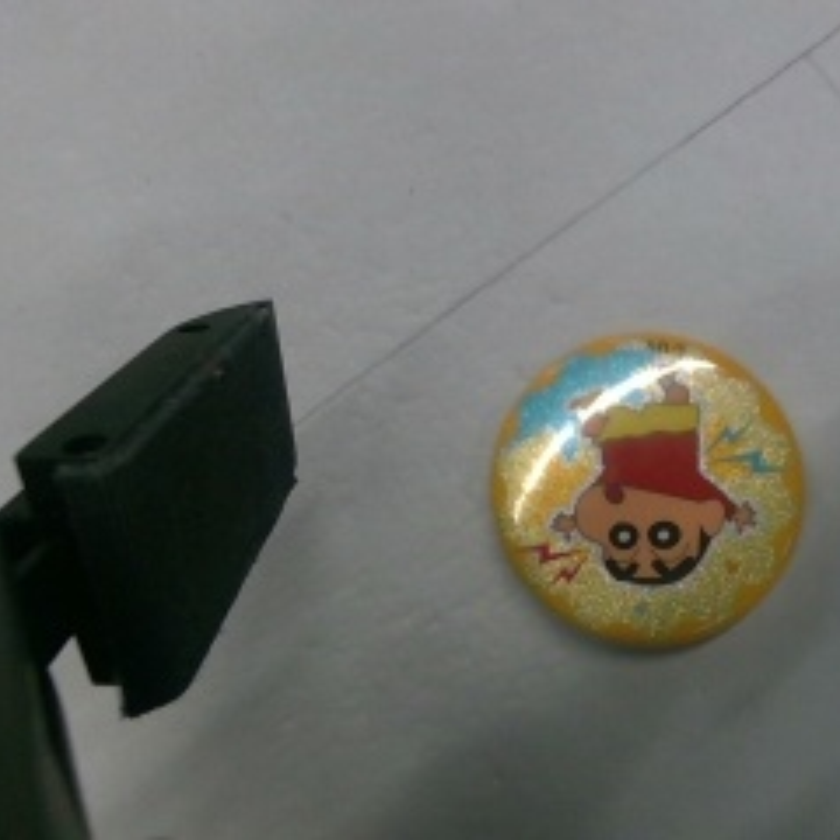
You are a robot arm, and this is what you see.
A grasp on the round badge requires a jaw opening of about 43 millimetres.
